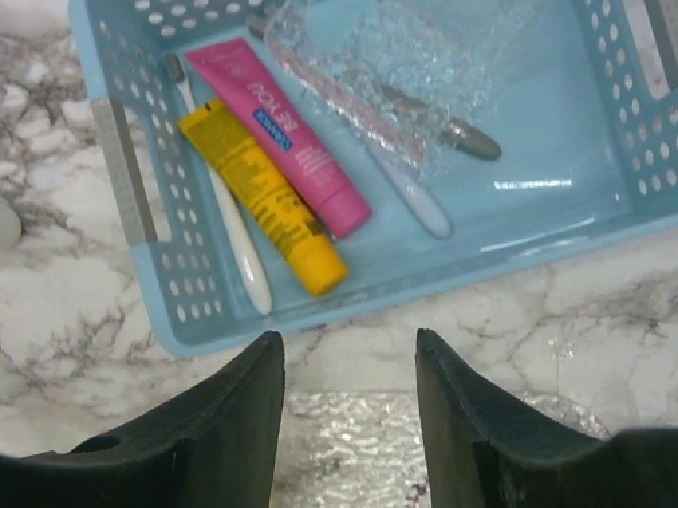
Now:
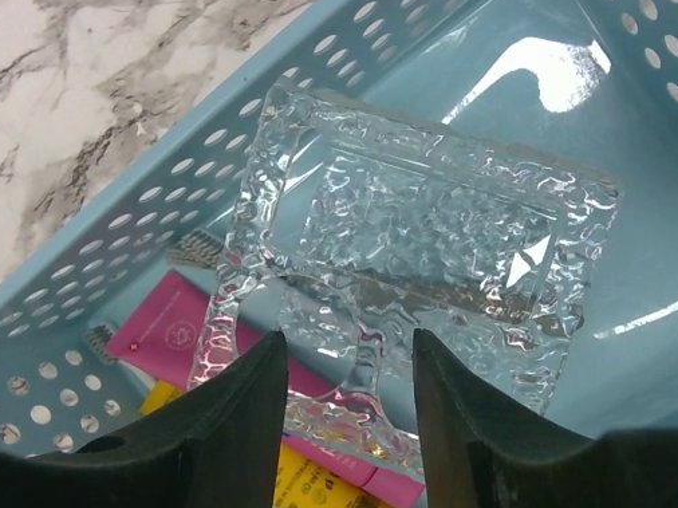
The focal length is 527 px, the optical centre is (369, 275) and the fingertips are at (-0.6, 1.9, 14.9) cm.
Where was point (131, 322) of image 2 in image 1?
[207, 50]
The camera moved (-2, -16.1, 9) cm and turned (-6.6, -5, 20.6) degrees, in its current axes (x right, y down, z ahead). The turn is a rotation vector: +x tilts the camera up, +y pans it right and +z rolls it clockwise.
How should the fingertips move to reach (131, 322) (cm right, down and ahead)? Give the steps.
Match in image 1: (207, 50)
Lens distortion: small
Without the rotation = (207, 50) rotated by (6.6, 5, -20.6) degrees = (168, 50)
Parallax in y = 50 - 322 = -272 px
Pixels from centre = 50 - 275 = -225 px
Depth = (focal length * move down - pixels from centre * move ahead) / parallax = (527 * (-16.1) - (-225) * 9) / (-272) = (-8484.7 - (-2025)) / (-272) = -6459.7 / (-272) = 23.7 cm
Right of the camera = (x - centre x) * depth / focal length = (131 - 369) * 23.7 / 527 = -10.7 cm
Down from the camera = (y - centre y) * depth / focal length = (322 - 275) * 23.7 / 527 = 2.1 cm
From the fingertips = (right, down, depth) - fingertips = (-10.7, 2.1, 23.7) - (-0.6, 1.9, 14.9) = (-10.1, 0.2, 8.8) cm
Between the fingers? no
